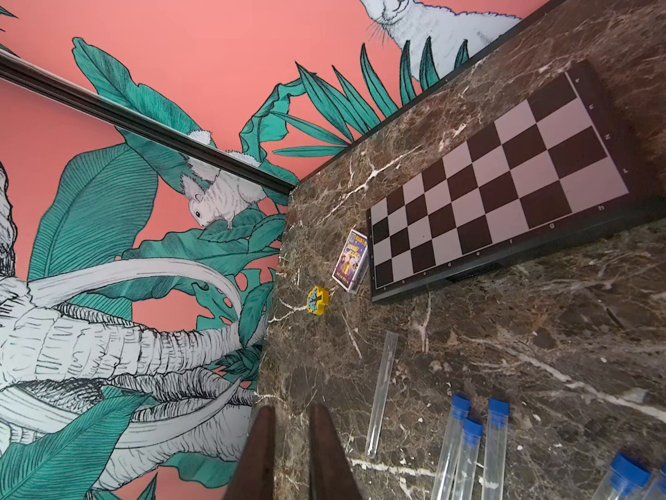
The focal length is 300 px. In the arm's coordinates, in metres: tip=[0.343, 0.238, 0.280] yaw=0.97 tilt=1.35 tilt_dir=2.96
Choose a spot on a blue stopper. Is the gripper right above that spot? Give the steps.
Blue stopper: at (630, 476)
Spot straight below the gripper: (641, 449)
Error right in the image ≈ -0.009 m
Error up in the image ≈ -0.013 m
Image right, in the arm's axes = (cos(yaw), sin(yaw)) = (cos(0.97), sin(0.97)) = (0.565, 0.825)
Image up, in the arm's axes = (-sin(yaw), cos(yaw)) = (-0.825, 0.565)
Move = error right × image right + error up × image up = -0.009 × (0.565, 0.825) + (-0.013) × (-0.825, 0.565) = (0.006, -0.015) m
Target = tip + move = (0.343, 0.238) + (0.006, -0.015) = (0.349, 0.223) m
Distance to move = √(0.006² + (-0.015)²) = 0.016 m
Lined up (within 0.02 m)? 0.016 < 0.02, so yes
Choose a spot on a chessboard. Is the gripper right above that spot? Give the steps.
Chessboard: at (547, 181)
Spot straight below the gripper: (641, 449)
Error right in the image ≈ 0.044 m, ignoring height (the point only appears left of the landing spot because of the viewpoint)
Error up in the image ≈ 0.182 m
Image right, in the arm's axes = (cos(yaw), sin(yaw)) = (cos(0.97), sin(0.97)) = (0.565, 0.825)
Image up, in the arm's axes = (-sin(yaw), cos(yaw)) = (-0.825, 0.565)
Move = error right × image right + error up × image up = 0.044 × (0.565, 0.825) + 0.182 × (-0.825, 0.565) = (-0.125, 0.139) m
Target = tip + move = (0.343, 0.238) + (-0.125, 0.139) = (0.218, 0.377) m
Distance to move = √((-0.125)² + 0.139²) = 0.187 m
Lined up (within 0.02 m)? 0.187 ≥ 0.02, so no
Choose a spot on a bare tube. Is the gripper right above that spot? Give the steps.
Bare tube: at (391, 338)
Spot straight below the gripper: (641, 449)
Error right in the image ≈ -0.185 m
Error up in the image ≈ 0.125 m
Image right, in the arm's axes = (cos(yaw), sin(yaw)) = (cos(0.97), sin(0.97)) = (0.565, 0.825)
Image up, in the arm's axes = (-sin(yaw), cos(yaw)) = (-0.825, 0.565)
Move = error right × image right + error up × image up = -0.185 × (0.565, 0.825) + 0.125 × (-0.825, 0.565) = (-0.208, -0.082) m
Target = tip + move = (0.343, 0.238) + (-0.208, -0.082) = (0.135, 0.156) m
Distance to move = √((-0.208)² + (-0.082)²) = 0.224 m
Lined up (within 0.02 m)? 0.224 ≥ 0.02, so no
